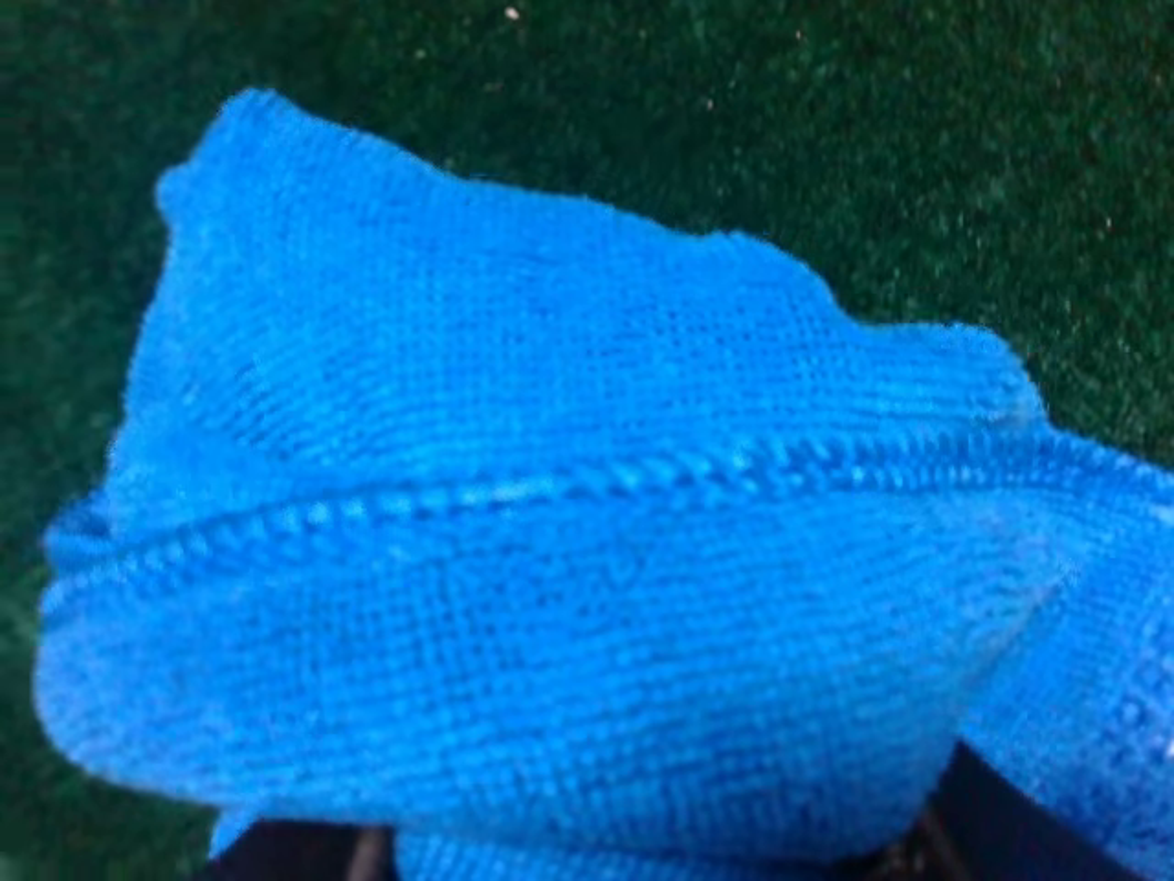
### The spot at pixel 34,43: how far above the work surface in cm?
0.0 cm

